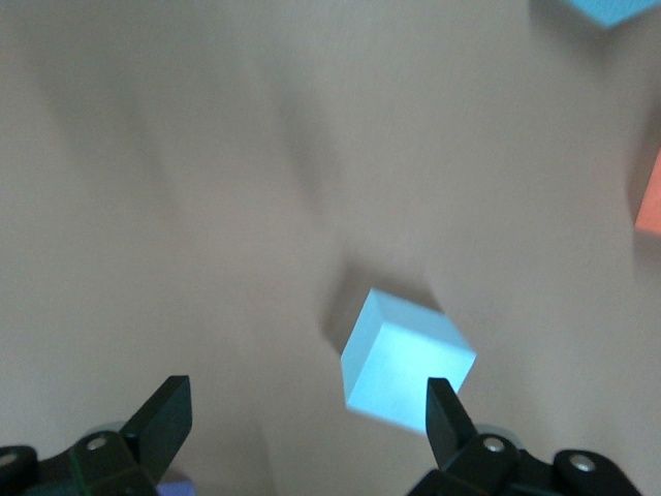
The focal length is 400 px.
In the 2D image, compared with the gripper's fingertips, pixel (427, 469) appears lower.
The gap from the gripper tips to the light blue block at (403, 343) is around 3 in.
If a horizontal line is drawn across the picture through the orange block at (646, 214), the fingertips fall below it.
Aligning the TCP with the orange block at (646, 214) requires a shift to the right.
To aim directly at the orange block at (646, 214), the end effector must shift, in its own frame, up.
